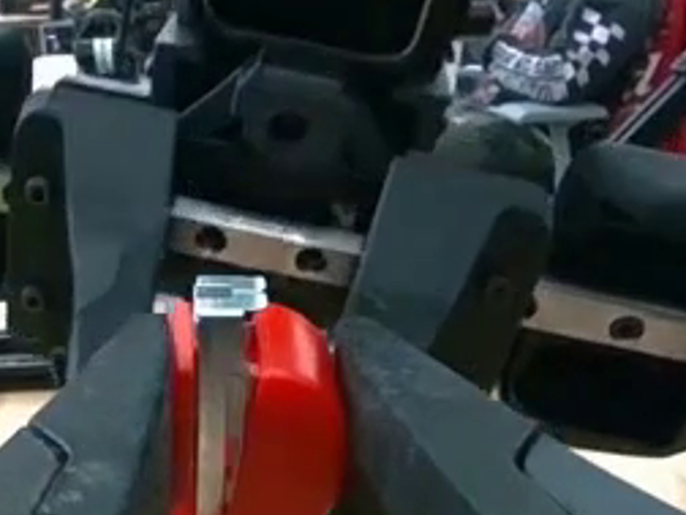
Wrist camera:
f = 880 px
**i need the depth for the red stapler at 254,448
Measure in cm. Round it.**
Around 10 centimeters.

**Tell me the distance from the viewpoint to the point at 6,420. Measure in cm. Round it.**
Around 59 centimeters.

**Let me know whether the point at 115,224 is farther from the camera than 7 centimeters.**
Yes.

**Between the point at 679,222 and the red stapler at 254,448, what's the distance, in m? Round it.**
Around 0.10 meters.

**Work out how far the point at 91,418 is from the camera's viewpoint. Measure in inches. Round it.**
Around 3 inches.

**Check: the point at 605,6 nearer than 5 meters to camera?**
Yes.

